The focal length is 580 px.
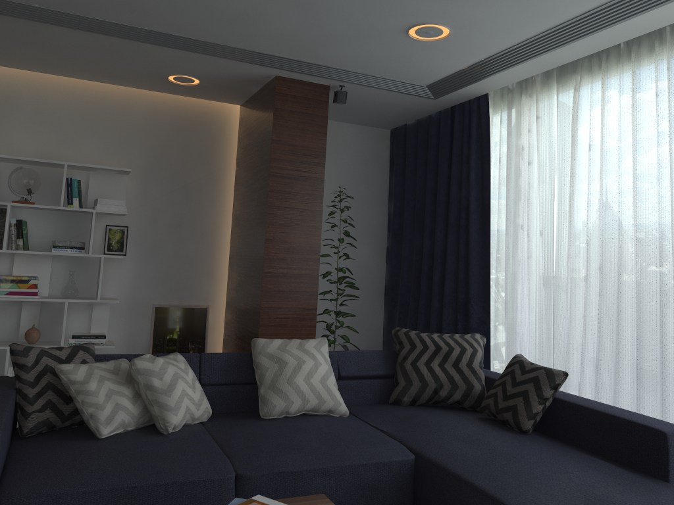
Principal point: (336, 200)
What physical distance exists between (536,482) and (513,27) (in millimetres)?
2397

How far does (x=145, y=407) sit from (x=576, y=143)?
3030mm

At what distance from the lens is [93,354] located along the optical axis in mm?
2883

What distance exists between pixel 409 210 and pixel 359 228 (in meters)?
0.56

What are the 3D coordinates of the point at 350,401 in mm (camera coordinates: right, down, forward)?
(80, 1190, 3442)

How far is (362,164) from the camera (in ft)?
19.4

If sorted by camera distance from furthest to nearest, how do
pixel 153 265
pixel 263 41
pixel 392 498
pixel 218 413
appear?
pixel 153 265, pixel 263 41, pixel 218 413, pixel 392 498

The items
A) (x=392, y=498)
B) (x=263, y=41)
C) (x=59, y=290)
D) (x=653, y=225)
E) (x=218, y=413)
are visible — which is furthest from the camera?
(x=59, y=290)

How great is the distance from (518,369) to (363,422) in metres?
0.90

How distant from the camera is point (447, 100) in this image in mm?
4919

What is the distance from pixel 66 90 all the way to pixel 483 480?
439cm

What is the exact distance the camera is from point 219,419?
2.99 meters

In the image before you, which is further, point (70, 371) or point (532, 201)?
point (532, 201)

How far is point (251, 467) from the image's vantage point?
2361mm

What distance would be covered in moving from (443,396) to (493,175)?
1.94 m

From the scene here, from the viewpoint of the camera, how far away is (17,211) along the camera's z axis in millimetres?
4706

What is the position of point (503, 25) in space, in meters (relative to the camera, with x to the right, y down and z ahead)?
(0.96, -1.01, 3.36)

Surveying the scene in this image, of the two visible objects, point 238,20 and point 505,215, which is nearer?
point 238,20

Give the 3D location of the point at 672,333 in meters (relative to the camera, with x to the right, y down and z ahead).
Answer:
(1.84, 0.73, 3.19)

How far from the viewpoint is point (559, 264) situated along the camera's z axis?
12.9 feet

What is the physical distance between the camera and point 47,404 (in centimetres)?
259

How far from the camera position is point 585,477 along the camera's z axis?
93.2 inches

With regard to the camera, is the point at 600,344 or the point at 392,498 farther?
the point at 600,344
